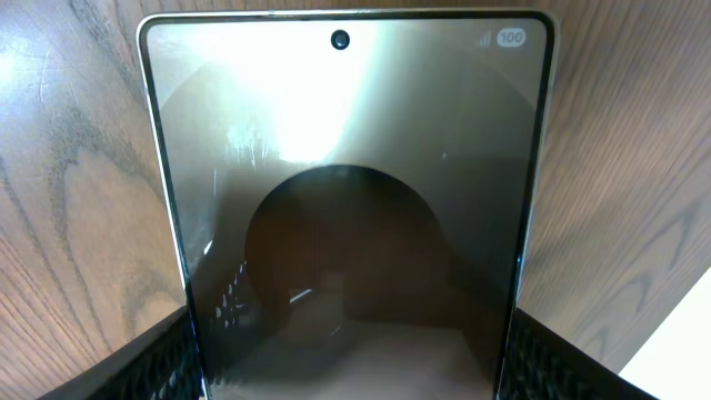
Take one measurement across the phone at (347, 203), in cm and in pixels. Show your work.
True size ≈ 8.2 cm
Endpoints: (167, 203), (530, 203)
Apparent size = 530 - 167 = 363 px
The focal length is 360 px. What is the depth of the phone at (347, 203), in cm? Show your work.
Depth = focal length · true size / apparent size = 360 · 8.2 / 363 = 8.1 cm
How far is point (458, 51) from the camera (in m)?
0.071
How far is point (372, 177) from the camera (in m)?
0.079
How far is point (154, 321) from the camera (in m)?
0.268
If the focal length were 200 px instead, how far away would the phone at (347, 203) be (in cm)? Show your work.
Depth = focal length · true size / apparent size = 200 · 8.2 / 363 = 4.5 cm
